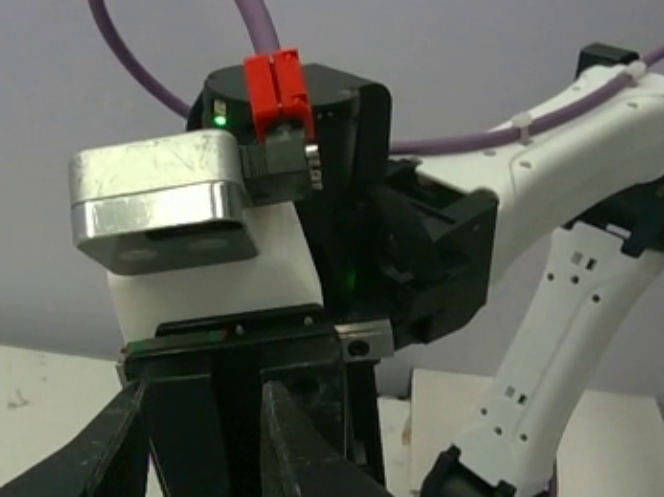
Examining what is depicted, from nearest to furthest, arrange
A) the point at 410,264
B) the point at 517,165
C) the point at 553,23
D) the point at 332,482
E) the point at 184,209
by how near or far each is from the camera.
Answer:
the point at 332,482
the point at 184,209
the point at 410,264
the point at 517,165
the point at 553,23

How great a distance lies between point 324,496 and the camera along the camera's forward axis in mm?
87

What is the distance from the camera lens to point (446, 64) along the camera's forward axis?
73.3 centimetres

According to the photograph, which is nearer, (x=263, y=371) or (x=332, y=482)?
(x=332, y=482)

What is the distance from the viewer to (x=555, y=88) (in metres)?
0.733

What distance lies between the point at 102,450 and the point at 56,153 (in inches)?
30.69

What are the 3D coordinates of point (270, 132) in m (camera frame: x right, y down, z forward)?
(-0.015, -0.028, 0.187)

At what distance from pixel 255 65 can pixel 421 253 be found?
0.143 metres

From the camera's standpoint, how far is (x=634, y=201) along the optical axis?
1.603 ft

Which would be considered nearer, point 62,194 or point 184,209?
point 184,209

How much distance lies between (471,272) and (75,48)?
579mm

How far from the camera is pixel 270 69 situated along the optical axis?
189 millimetres

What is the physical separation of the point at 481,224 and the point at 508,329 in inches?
21.61

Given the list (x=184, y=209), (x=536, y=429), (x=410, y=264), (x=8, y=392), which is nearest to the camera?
(x=184, y=209)

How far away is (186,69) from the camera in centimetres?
75.8

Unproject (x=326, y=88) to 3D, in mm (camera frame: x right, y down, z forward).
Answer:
(-3, -56, 270)

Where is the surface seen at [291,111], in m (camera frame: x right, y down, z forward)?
(-0.010, -0.033, 0.187)

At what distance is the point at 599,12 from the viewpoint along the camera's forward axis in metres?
0.699

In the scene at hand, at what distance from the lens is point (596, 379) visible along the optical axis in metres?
0.885

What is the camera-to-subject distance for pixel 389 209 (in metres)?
0.305

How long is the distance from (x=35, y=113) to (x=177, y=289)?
0.677 meters

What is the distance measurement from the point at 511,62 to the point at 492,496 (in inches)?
15.65

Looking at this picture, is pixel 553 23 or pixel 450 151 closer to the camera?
pixel 450 151
